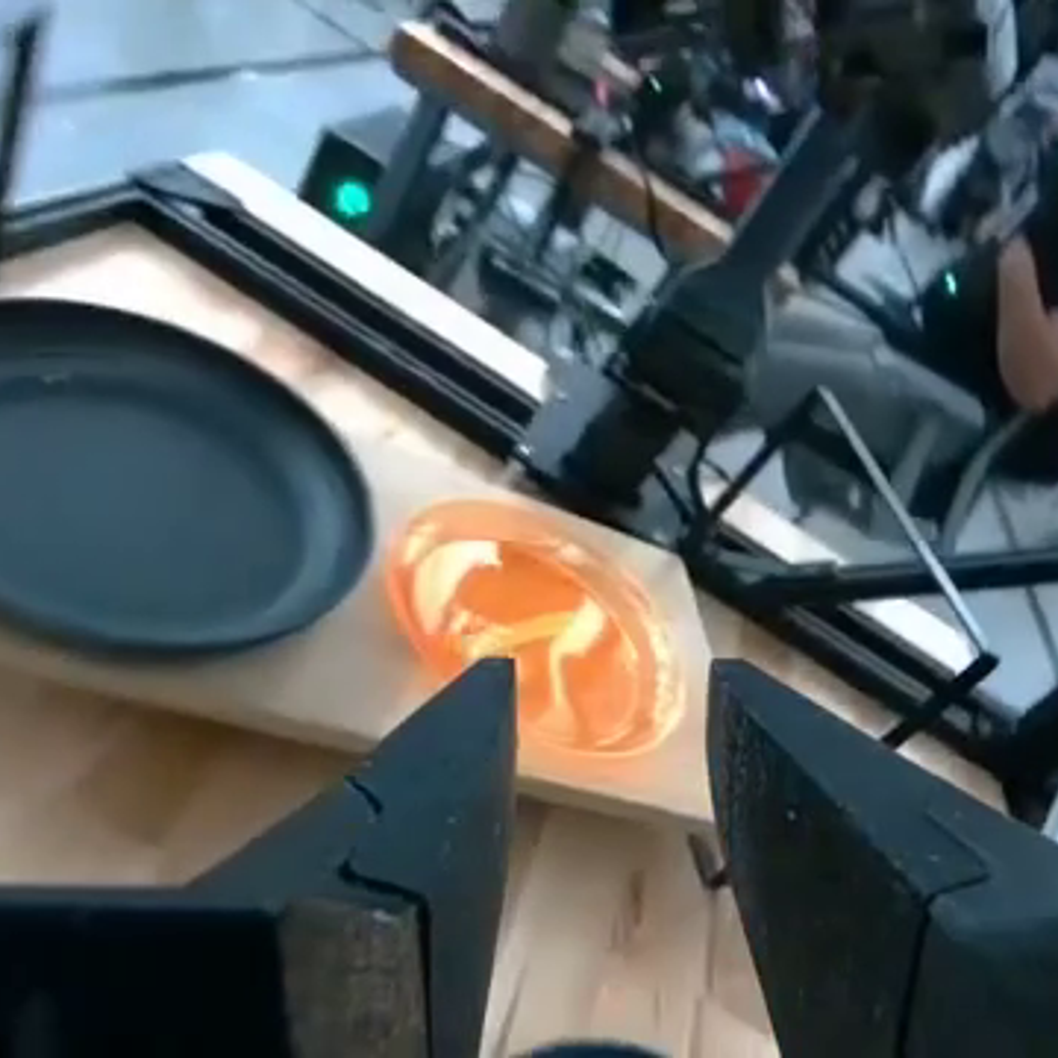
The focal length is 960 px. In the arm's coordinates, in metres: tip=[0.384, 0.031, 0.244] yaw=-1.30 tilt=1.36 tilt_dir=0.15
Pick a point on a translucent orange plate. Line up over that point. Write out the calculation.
Translucent orange plate: pixel (504, 589)
Where the gripper would land: below the image
Error right in the image ≈ 0.069 m
Error up in the image ≈ 0.283 m
Image right, in the arm's axes = (cos(yaw), sin(yaw)) = (cos(-1.30), sin(-1.30)) = (0.267, -0.964)
Image up, in the arm's axes = (-sin(yaw), cos(yaw)) = (0.964, 0.267)
Move = error right × image right + error up × image up = 0.069 × (0.267, -0.964) + 0.283 × (0.964, 0.267) = (0.291, 0.009) m
New position = tip + move = (0.384, 0.031) + (0.291, 0.009) = (0.675, 0.040) m
Distance to move = √(0.291² + 0.009²) = 0.291 m
Already lined up (within 0.02 m)? 0.291 ≥ 0.02, so no
